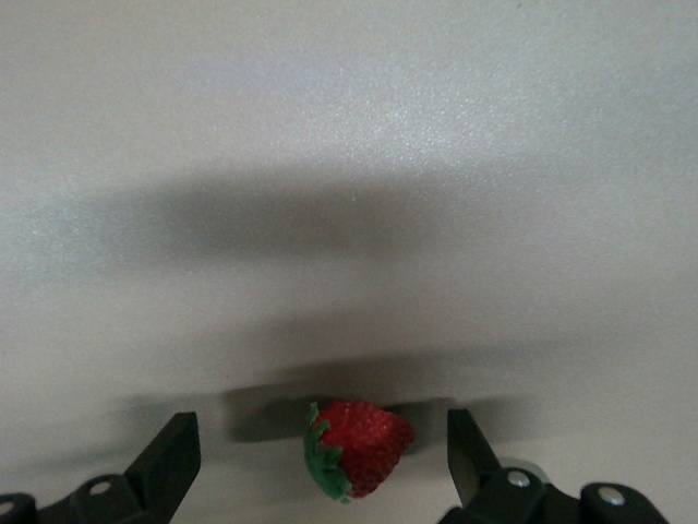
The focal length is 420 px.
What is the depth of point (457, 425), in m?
0.135
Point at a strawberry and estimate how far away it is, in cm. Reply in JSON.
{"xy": [357, 441], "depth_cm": 13.2}
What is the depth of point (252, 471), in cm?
15.8
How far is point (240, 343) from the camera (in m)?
0.148
